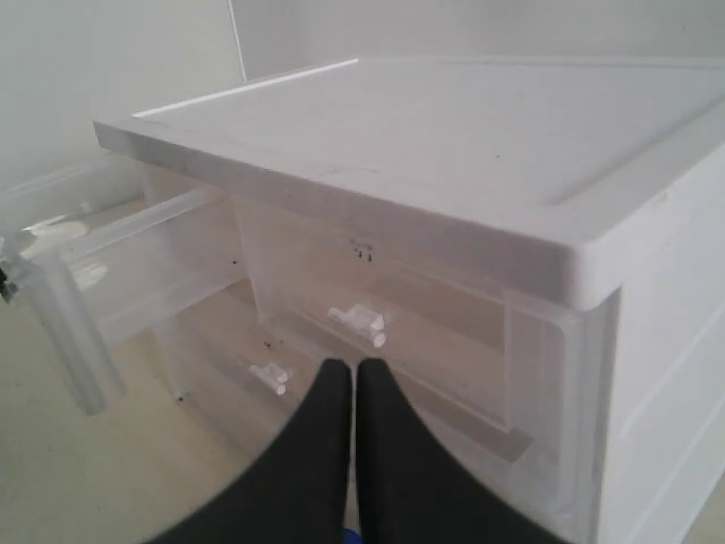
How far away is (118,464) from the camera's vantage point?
0.40 m

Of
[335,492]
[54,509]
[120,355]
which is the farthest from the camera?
[120,355]

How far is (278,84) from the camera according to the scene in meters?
0.41

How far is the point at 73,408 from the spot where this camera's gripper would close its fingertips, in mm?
425

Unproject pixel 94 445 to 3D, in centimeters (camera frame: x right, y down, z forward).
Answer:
(-19.7, 14.4, 41.7)

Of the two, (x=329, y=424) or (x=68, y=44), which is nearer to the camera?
(x=329, y=424)

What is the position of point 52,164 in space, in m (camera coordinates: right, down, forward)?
(-0.426, -0.120, 0.779)

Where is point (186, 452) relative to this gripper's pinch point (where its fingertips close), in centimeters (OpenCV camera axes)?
(-12.4, 11.1, 28.0)

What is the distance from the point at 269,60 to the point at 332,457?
0.89 m

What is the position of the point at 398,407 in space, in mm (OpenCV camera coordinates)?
(6, 26, 93)

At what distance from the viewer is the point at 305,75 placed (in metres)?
0.43

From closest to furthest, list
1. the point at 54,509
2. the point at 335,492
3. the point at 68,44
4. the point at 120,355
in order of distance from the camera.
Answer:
the point at 335,492
the point at 54,509
the point at 120,355
the point at 68,44

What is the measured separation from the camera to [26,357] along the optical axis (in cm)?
54.0

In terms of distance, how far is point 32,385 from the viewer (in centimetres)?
49.6

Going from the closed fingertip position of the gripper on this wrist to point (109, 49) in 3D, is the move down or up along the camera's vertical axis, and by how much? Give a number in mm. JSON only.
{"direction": "up", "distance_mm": 313}

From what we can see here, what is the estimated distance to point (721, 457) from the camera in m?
0.33

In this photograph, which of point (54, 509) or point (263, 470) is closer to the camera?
point (263, 470)

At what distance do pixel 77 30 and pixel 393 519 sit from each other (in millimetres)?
850

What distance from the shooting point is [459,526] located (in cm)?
6.2

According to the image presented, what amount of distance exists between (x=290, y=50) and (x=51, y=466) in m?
0.65

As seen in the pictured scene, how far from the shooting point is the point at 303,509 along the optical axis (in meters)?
0.07

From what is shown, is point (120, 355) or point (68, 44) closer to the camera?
point (120, 355)

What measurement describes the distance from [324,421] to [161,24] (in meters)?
0.87

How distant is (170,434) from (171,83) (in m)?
0.61

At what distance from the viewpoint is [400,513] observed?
2.54 inches

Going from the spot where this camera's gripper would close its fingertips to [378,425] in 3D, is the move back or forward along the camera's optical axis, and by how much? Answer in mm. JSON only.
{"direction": "back", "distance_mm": 32}

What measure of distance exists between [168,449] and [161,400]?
6.0 cm
